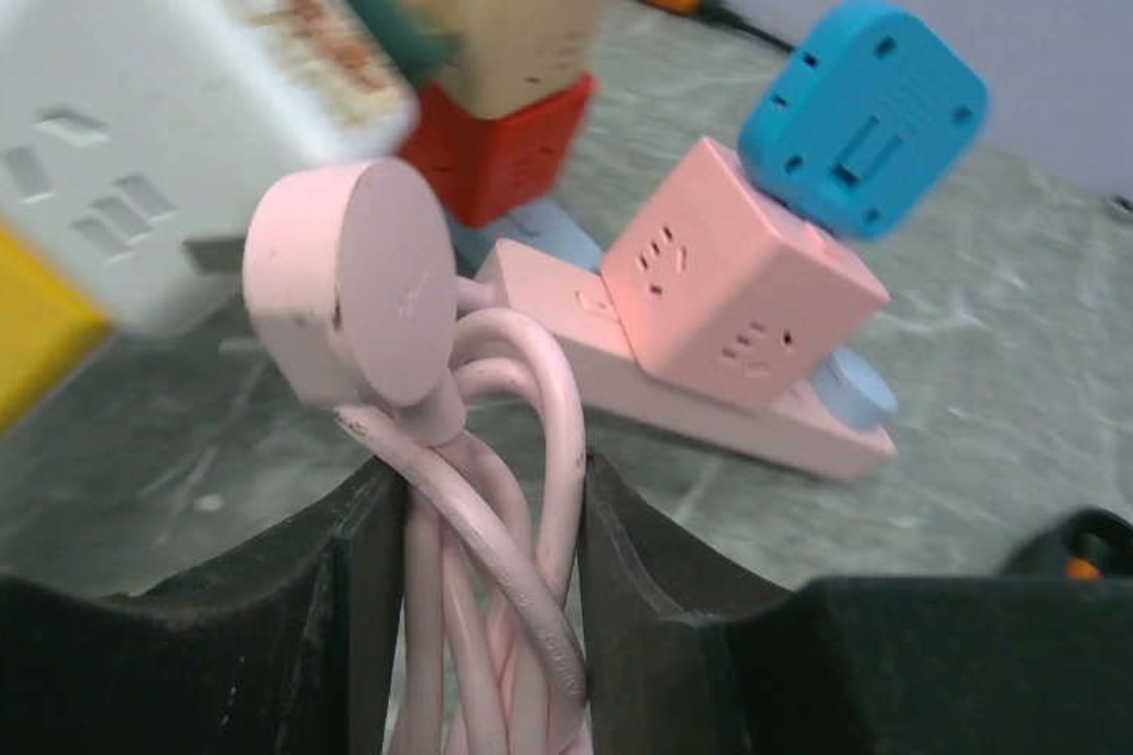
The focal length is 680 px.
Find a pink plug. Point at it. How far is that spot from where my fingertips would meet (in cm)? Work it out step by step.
Where the fingertips would meet: pixel (494, 460), depth ~ 14.9 cm
Pink plug: pixel (741, 291), depth ~ 20.1 cm
Ahead = object depth - fingertip depth = 20.1 - 14.9 = 5.2 cm
Right of the fingertips ~ 7.1 cm
Down from the fingertips ~ -4.3 cm
Straight-line distance = sqrt(ahead**2 + right**2 + down**2) = sqrt(5.2**2 + 7.1**2 + (-4.3)**2) = 9.8 cm
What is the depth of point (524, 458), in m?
0.28
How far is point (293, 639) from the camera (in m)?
0.07
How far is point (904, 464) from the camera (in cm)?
33.9
